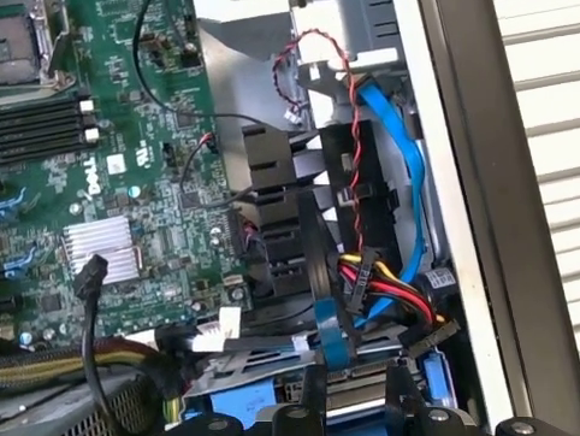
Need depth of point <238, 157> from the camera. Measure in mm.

approximately 364 millimeters

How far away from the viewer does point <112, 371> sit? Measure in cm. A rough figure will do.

approximately 34 centimeters

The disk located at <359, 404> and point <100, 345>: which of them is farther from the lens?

point <100, 345>

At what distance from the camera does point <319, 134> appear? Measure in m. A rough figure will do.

approximately 0.27 meters

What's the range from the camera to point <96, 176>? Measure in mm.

approximately 351 millimeters

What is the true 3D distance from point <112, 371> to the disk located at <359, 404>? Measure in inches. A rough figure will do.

approximately 8 inches

